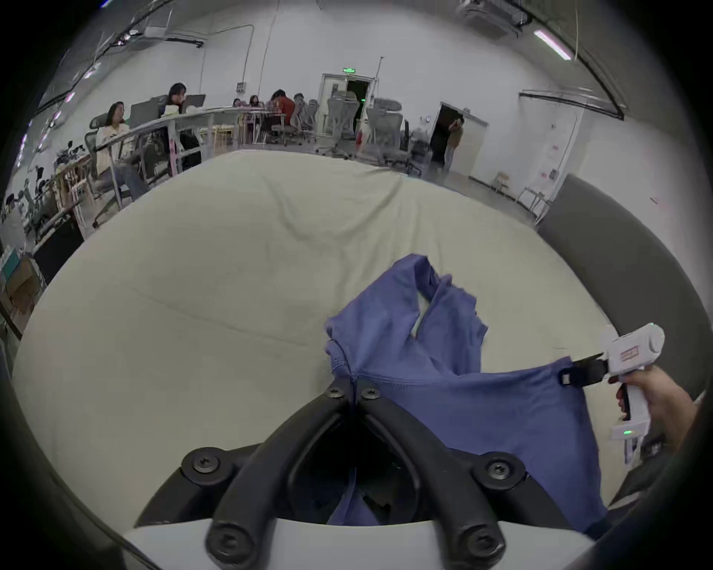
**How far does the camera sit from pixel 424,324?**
Its depth is about 11.8 in.

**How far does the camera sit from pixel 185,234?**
Its depth is about 13.4 in.

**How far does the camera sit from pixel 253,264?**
Its depth is about 12.6 in.

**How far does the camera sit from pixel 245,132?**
Its depth is about 134.9 in.

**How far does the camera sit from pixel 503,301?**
Its depth is about 15.8 in.

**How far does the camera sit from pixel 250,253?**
Its depth is about 13.3 in.

